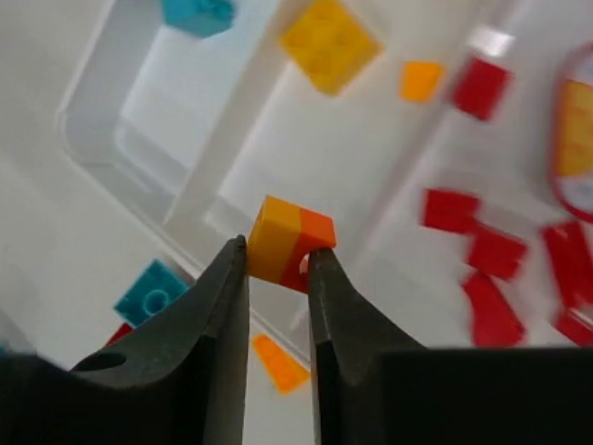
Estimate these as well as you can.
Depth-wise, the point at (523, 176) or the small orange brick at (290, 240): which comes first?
The small orange brick at (290, 240)
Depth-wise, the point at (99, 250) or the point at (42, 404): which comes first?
The point at (42, 404)
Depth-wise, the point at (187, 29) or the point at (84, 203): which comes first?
The point at (187, 29)
